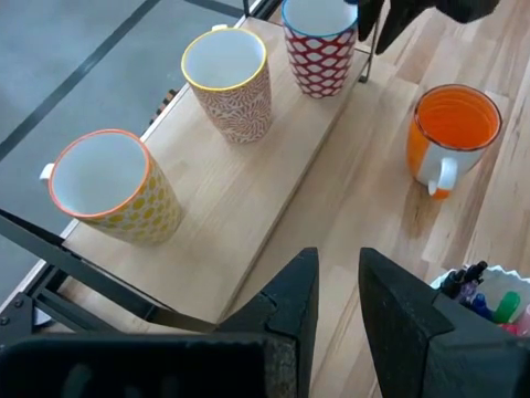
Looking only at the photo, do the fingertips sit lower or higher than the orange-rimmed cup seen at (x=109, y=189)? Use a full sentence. The fingertips are lower in the photo.
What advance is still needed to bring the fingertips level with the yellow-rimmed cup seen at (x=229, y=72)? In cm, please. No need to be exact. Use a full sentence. Along where the gripper points, the separation between its tips and the yellow-rimmed cup seen at (x=229, y=72) is 32 centimetres.
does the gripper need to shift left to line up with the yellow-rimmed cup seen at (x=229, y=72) yes
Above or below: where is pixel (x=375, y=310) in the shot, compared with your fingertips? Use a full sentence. In the shot, pixel (x=375, y=310) is below the fingertips.
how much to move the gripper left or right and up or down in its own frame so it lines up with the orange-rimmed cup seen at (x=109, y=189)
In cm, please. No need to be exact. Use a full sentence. To line the gripper up with the orange-rimmed cup seen at (x=109, y=189) in its own frame, it should move 19 centimetres to the left and 4 centimetres down.
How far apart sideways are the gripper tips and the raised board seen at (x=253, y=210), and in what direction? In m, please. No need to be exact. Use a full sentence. Lining my fingers up with the raised board seen at (x=253, y=210) takes a sideways move of 0.07 metres to the left.
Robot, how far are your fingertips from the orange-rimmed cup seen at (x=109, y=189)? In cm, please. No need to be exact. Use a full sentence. From the end effector fingertips to the orange-rimmed cup seen at (x=109, y=189) it is 29 centimetres.
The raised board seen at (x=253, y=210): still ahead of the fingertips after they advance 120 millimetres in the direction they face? yes
